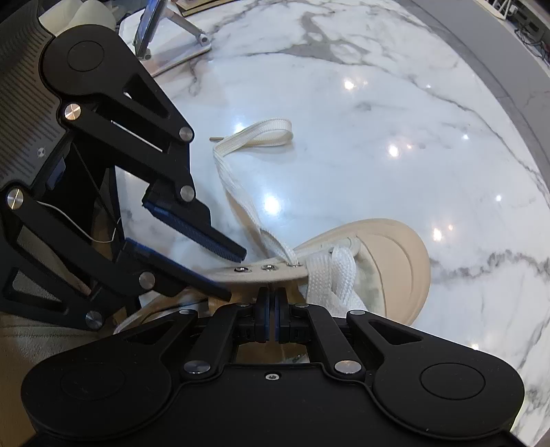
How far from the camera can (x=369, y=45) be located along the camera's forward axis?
11.44 inches

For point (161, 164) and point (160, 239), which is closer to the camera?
point (161, 164)

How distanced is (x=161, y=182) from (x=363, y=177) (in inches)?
7.79

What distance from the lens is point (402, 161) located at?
24.2 centimetres

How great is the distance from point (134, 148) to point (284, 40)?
33.0 centimetres

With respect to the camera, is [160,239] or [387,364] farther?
[160,239]

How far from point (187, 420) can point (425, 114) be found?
1.150ft

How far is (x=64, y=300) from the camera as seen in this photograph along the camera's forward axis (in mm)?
66

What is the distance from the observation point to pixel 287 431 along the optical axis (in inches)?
1.38

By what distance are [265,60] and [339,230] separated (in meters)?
0.258

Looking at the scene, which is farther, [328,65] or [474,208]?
[328,65]

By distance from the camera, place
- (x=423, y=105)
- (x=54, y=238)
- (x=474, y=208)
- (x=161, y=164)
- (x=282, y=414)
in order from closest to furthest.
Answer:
(x=282, y=414) < (x=54, y=238) < (x=161, y=164) < (x=474, y=208) < (x=423, y=105)

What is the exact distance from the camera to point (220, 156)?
250 millimetres

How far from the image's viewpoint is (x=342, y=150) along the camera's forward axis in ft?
0.815

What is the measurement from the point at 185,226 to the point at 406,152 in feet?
0.797

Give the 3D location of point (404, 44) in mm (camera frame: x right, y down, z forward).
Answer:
(212, -301, 292)

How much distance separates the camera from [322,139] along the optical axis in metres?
0.253

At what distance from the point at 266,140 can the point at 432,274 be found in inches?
8.53

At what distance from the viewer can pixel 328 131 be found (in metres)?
0.255

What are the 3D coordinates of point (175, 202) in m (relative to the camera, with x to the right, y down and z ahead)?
(-0.042, -0.013, 0.106)

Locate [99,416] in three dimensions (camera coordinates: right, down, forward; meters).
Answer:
(-0.033, 0.035, 0.030)

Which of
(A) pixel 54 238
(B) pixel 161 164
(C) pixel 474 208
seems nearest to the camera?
(A) pixel 54 238

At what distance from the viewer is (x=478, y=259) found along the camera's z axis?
21.2cm
